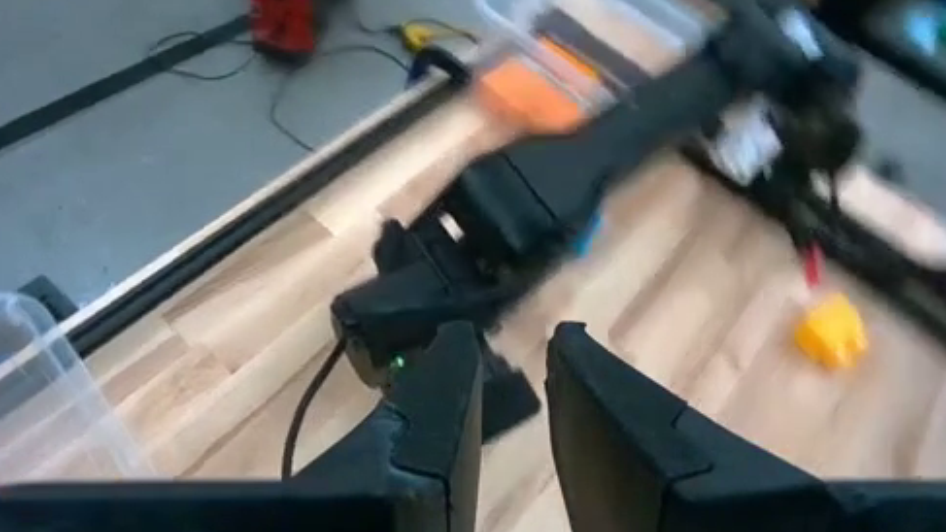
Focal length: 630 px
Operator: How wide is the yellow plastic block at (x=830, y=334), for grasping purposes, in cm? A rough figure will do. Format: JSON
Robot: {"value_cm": 7}
